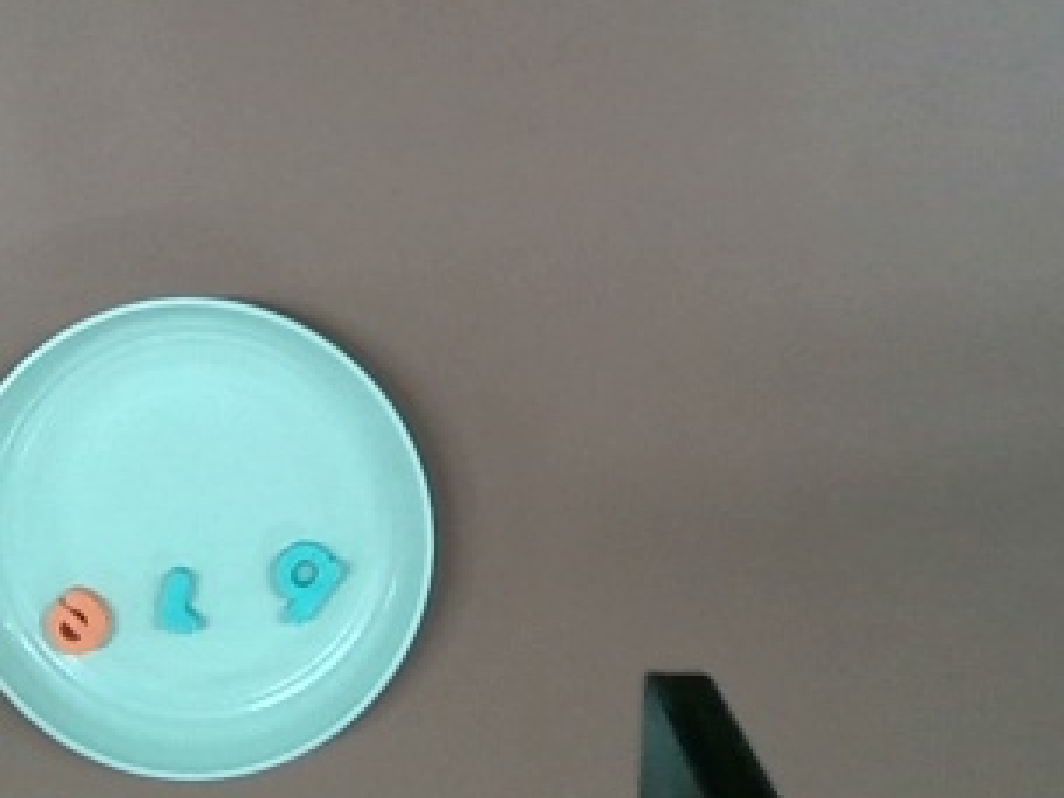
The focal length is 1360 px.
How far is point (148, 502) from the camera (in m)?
0.572
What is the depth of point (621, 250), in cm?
56.7
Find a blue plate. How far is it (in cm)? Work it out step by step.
Location: (190, 544)
Edges: (190, 299), (190, 778)
Apparent size = 778 - 299 = 479 px
Real size ≈ 19.9 cm
Distance = focal length × real size / apparent size = 1360 × 19.9 / 479 = 56.5 cm
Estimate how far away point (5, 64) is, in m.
0.572
